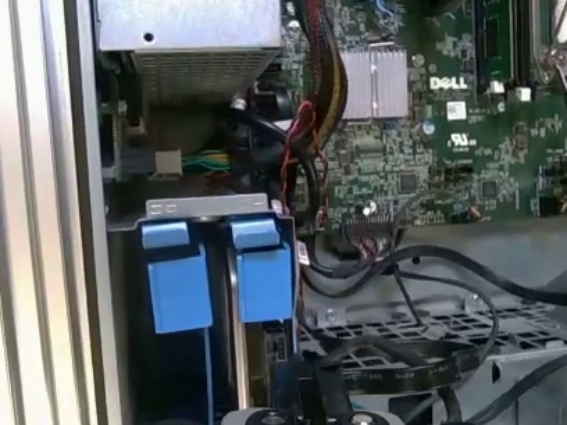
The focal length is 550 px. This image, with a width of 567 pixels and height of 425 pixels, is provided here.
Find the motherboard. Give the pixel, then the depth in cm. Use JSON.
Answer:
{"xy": [485, 115], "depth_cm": 37.2}

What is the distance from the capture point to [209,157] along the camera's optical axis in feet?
0.89

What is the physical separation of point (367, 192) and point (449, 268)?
3.37 inches

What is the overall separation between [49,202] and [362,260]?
0.20 metres

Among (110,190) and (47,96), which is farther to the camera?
(47,96)

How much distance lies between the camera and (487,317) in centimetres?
36.6

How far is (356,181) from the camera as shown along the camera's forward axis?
0.35 meters

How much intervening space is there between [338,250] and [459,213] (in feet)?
0.28

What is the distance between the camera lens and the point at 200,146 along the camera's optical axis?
1.075ft

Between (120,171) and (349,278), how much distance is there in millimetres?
199

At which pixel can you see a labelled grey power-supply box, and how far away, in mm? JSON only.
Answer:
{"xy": [184, 3], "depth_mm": 185}

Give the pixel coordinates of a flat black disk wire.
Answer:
(406, 357)

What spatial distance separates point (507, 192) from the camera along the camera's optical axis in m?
0.38

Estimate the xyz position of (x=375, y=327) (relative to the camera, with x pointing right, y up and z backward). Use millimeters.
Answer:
(59, -73, -352)

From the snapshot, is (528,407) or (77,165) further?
(528,407)

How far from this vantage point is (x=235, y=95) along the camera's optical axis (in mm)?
295

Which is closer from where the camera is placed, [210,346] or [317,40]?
[210,346]

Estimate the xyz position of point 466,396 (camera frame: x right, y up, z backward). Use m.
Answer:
(0.096, -0.097, -0.290)

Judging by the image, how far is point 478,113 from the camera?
0.37 m

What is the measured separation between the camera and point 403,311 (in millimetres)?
377
